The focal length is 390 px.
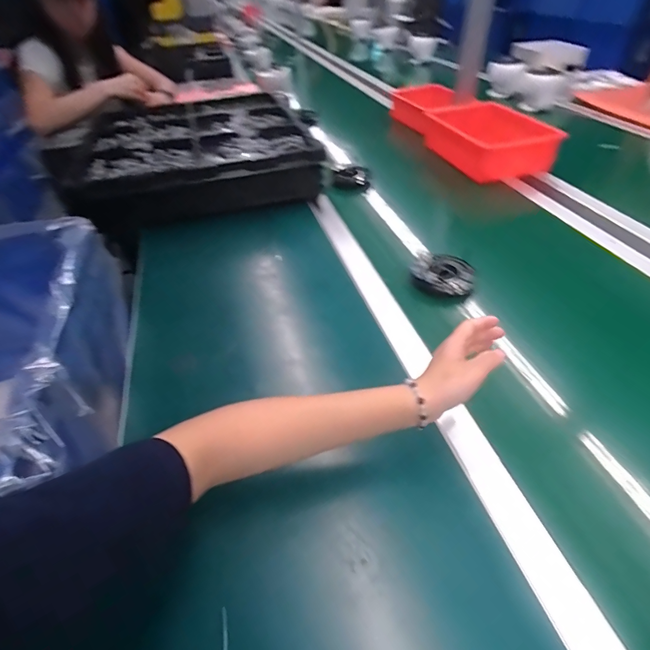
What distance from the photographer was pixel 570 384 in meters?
1.055

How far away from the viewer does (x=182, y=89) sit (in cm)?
142.7

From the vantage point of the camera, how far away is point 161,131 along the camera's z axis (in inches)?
36.28

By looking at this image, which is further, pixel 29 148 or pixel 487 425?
pixel 29 148

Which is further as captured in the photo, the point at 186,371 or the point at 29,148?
the point at 29,148

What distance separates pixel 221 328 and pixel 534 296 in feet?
2.745

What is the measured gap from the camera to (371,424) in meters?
0.352

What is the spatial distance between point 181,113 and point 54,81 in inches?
21.83

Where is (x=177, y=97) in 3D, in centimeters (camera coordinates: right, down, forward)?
(-52.9, -81.9, 139.0)

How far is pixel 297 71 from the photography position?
2.417 m

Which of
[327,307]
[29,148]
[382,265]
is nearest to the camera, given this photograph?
[327,307]

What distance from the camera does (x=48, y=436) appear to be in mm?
330

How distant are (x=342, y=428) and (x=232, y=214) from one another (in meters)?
0.595

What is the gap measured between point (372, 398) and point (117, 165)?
2.389 feet

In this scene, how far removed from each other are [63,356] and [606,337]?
44.20 inches

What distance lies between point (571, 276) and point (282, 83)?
126.0cm

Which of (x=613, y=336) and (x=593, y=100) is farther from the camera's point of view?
(x=593, y=100)

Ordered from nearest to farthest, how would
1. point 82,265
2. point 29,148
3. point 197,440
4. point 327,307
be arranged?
point 197,440, point 82,265, point 327,307, point 29,148

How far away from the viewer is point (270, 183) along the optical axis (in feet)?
2.605

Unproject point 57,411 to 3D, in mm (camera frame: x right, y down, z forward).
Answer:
(-267, 86, 386)

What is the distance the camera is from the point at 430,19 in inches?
80.18

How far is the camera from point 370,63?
2.236m

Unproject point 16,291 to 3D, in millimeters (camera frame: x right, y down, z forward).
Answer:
(-455, -50, 570)
